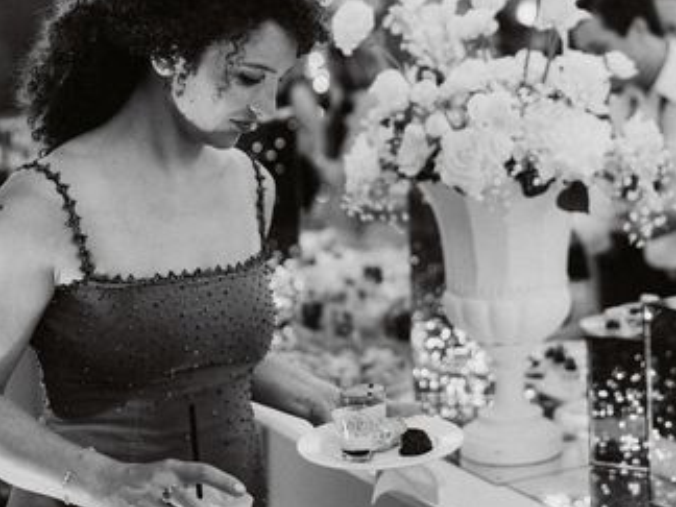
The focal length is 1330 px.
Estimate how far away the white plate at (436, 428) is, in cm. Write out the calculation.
Edges: (297, 452), (464, 436)
Physical size ≈ 25.1 cm
Size in the image = √((464 − 297)² + (452 − 436)²) = 168 px
Distance from the camera = focal length × physical size / size in the image = 1330 × 25.1 / 168 = 198.7 cm
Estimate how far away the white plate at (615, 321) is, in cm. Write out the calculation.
Edges: (578, 322), (643, 325)
Physical size ≈ 11.8 cm
Size in the image = √((643 − 578)² + (325 − 322)²) = 65 px
Distance from the camera = focal length × physical size / size in the image = 1330 × 11.8 / 65 = 241.4 cm
